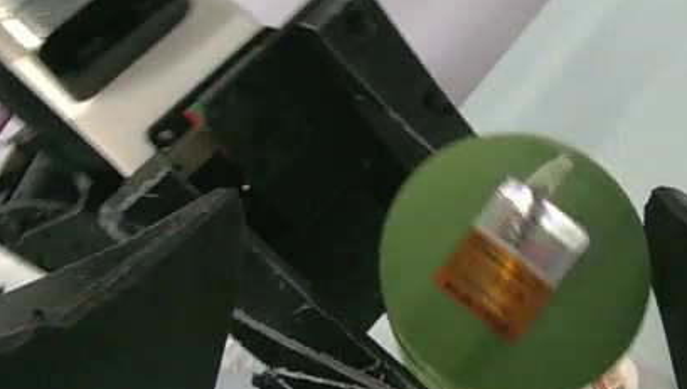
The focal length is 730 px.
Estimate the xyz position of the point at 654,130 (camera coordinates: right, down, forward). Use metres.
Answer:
(0.280, -0.057, 0.621)

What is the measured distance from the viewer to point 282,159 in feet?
0.721

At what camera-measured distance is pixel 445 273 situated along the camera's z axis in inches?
4.95

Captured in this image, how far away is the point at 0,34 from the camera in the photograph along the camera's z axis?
178 millimetres

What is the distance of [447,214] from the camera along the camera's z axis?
128 mm

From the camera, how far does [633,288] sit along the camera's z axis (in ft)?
0.402

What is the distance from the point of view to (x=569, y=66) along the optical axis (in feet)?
2.453

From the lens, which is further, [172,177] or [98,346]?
[172,177]

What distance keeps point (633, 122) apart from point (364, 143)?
0.489 meters

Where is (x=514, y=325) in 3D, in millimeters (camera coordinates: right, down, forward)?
(29, 22, 123)

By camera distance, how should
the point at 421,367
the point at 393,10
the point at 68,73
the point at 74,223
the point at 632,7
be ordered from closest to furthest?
1. the point at 421,367
2. the point at 68,73
3. the point at 74,223
4. the point at 632,7
5. the point at 393,10

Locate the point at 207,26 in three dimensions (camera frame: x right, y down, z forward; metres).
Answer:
(-0.039, -0.049, 0.214)

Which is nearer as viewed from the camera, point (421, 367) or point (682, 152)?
point (421, 367)

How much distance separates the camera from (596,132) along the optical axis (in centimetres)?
67.2

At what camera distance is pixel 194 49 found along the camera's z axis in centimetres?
21.3

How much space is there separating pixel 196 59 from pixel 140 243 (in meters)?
0.108

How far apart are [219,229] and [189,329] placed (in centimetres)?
2.1

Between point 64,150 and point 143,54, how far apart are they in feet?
0.360

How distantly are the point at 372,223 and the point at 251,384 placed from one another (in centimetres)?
37.0

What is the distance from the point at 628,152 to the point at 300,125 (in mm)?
491

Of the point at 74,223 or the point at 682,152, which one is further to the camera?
the point at 682,152

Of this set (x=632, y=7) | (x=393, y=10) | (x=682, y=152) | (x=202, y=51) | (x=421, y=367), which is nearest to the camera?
(x=421, y=367)

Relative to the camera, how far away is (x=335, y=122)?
8.86 inches
